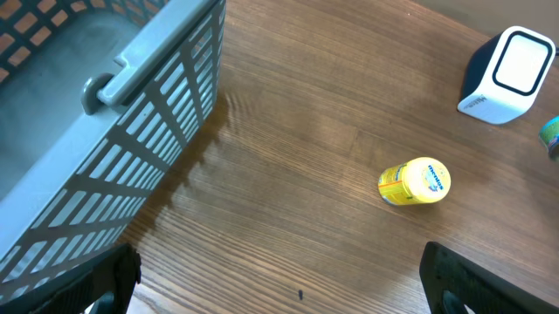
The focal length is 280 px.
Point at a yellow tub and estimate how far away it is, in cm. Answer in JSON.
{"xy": [414, 182], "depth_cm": 34.3}
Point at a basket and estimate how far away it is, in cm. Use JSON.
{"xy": [109, 79], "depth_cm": 12.6}
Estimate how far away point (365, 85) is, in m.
0.47
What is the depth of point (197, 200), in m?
0.39
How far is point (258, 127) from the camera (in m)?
0.43
